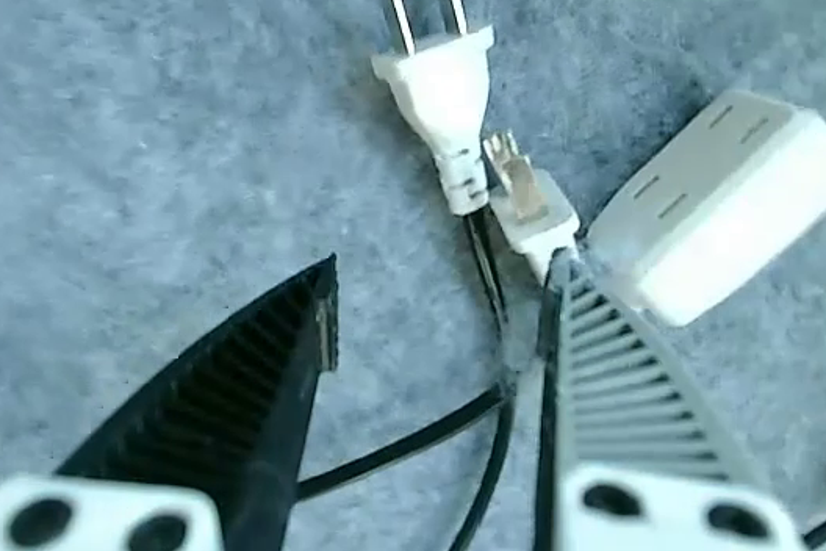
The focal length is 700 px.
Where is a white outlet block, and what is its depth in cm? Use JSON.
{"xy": [723, 205], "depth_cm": 13.6}
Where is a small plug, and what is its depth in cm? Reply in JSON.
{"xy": [526, 205], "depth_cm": 15.5}
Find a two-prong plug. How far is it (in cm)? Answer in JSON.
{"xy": [440, 83], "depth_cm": 14.4}
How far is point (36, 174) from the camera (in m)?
0.149
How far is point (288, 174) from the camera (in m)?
0.154
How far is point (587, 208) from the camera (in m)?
0.164
